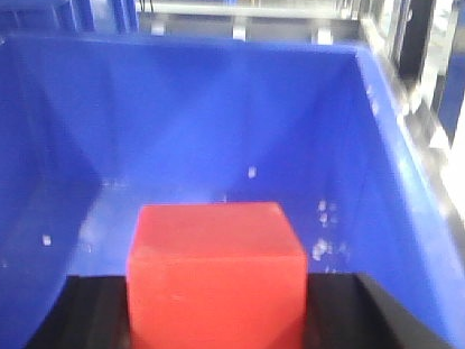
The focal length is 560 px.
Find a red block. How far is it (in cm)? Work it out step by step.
Pixel: (219, 271)
Edges: (129, 311), (304, 305)
Size in pixels = √((304 - 129)² + (311 - 305)²) = 175 px
Actual size ≈ 3.3 cm
Depth = focal length × actual size / size in pixels = 560 × 3.3 / 175 = 10.6 cm
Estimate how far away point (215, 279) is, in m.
0.103
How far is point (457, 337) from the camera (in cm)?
24.0
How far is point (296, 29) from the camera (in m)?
0.898
